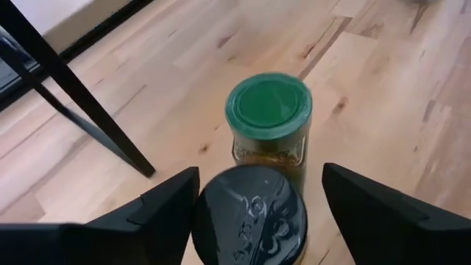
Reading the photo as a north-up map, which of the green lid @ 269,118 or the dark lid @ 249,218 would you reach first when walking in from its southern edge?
the dark lid
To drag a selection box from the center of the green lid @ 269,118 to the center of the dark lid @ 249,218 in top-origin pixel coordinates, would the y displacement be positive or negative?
positive
